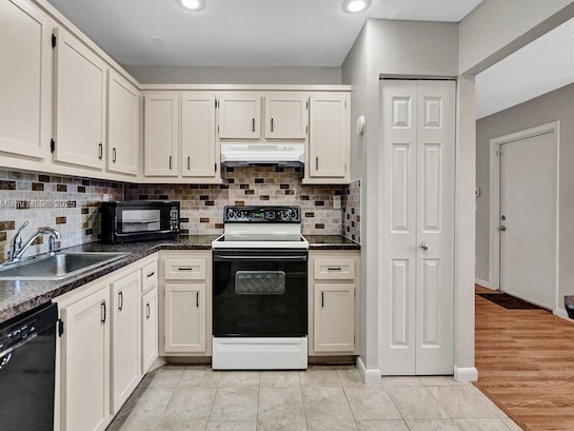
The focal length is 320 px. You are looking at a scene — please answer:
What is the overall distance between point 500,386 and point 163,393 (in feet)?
7.40

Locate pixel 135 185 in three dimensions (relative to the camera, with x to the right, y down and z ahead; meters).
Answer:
(-1.45, -0.28, 2.97)

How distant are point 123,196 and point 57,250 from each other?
3.56 ft

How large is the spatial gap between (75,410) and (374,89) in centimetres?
243

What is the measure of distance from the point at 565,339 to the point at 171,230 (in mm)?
3638

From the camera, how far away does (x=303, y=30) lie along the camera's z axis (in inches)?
89.3

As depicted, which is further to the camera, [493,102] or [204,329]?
[493,102]

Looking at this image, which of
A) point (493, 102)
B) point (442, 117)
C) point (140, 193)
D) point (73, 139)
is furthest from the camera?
point (493, 102)

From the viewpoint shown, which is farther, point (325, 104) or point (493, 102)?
point (493, 102)

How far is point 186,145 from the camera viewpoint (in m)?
2.63

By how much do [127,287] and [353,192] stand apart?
5.82 feet

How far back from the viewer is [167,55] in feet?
8.70

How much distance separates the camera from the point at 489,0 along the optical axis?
1.90m

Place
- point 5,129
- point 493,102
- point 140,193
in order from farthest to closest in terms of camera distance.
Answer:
point 493,102 > point 140,193 > point 5,129

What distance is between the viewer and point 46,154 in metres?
1.50

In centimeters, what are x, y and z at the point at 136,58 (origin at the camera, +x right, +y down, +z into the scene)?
(-134, -139, 273)

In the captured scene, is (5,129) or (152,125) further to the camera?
(152,125)

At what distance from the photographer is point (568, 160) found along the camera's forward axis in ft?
11.2

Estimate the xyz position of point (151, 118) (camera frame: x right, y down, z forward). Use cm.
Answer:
(-114, -81, 259)

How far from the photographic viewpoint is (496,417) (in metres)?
1.93

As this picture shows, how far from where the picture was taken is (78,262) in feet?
6.13

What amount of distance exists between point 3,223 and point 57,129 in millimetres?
567

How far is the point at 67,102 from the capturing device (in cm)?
165
